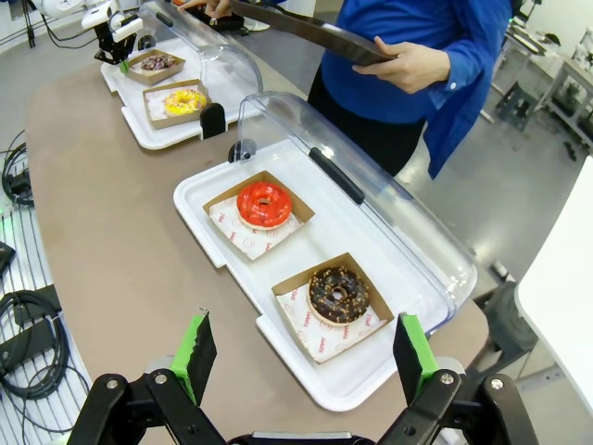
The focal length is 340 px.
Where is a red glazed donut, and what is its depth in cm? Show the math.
Pixel: (264, 204)
Opposite edges: (237, 205), (291, 205)
Size in pixels = 291 − 237 = 54 px
Physical size ≈ 8.9 cm
Distance = focal length × physical size ÷ size in pixels = 340 × 8.9 ÷ 54 = 56.0 cm
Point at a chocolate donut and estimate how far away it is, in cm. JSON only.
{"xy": [328, 282], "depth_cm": 49.2}
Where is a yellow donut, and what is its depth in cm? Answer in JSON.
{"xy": [182, 102], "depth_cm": 68.1}
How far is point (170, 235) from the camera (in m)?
0.531
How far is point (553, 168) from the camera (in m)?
2.602
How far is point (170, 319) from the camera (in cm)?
45.4
